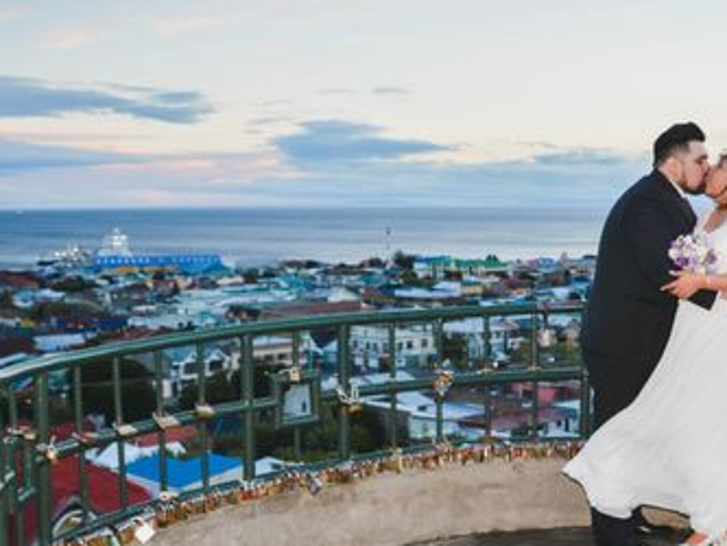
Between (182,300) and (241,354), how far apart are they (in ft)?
209

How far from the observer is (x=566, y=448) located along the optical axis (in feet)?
20.8

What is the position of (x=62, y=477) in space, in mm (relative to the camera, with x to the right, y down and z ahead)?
(-5755, 3931, 22190)

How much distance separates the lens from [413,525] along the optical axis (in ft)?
20.1

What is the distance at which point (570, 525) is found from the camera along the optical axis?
6337 millimetres

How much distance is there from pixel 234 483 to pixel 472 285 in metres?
35.9

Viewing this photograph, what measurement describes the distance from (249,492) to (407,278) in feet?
173

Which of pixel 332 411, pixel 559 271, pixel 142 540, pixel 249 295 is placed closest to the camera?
pixel 142 540

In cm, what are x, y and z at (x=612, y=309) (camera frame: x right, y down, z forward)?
(127, 18, 573)

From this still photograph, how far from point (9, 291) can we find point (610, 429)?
257 feet

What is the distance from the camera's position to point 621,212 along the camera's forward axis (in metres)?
5.60

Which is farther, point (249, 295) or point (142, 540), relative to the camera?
point (249, 295)

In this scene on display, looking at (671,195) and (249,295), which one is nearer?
(671,195)

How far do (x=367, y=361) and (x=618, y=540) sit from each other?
1.66 m

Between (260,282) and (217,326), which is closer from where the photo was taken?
(217,326)

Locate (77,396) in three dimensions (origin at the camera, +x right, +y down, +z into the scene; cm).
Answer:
(-116, 51, 472)

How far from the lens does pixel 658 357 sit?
5752mm

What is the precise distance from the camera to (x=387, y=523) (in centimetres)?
603

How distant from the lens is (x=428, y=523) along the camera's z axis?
242 inches

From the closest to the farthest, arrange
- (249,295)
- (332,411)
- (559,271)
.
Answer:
(332,411) → (559,271) → (249,295)

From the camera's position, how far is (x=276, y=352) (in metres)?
7.41

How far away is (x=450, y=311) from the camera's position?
5960 millimetres

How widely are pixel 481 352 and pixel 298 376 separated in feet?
4.01
